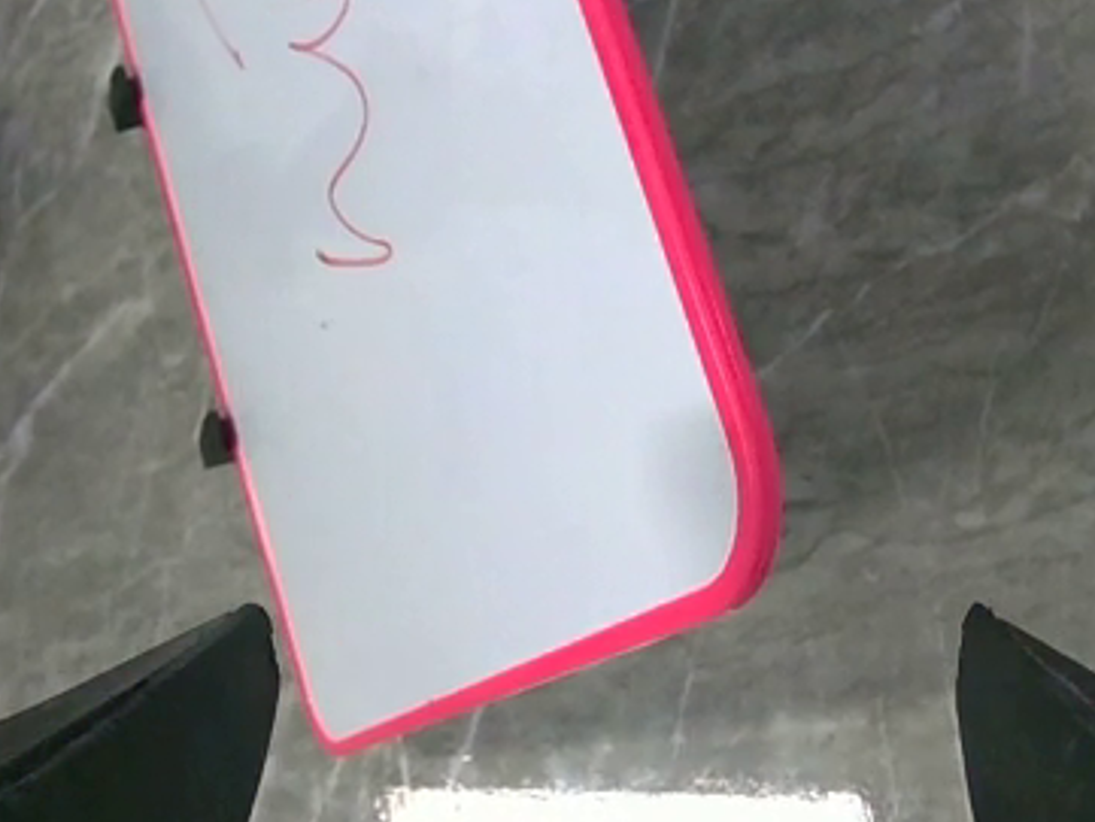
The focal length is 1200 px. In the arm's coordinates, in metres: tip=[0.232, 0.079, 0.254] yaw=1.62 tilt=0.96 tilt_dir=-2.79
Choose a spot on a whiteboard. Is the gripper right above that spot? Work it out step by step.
Whiteboard: pixel (489, 386)
Going straight down, the gripper lands at: (752, 613)
Gap right in the picture ≈ -0.072 m
Gap up in the picture ≈ 0.046 m
Picture right, in the arm's axes = (cos(yaw), sin(yaw)) = (cos(1.62), sin(1.62)) = (-0.049, 0.999)
Picture up, in the arm's axes = (-sin(yaw), cos(yaw)) = (-0.999, -0.049)
Move = gap right × picture right + gap up × picture up = -0.072 × (-0.049, 0.999) + 0.046 × (-0.999, -0.049) = (-0.042, -0.074) m
Target = tip + move = (0.232, 0.079) + (-0.042, -0.074) = (0.190, 0.005) m
Distance to move = √((-0.042)² + (-0.074)²) = 0.085 m
Lined up (within 0.02 m)? 0.085 ≥ 0.02, so no
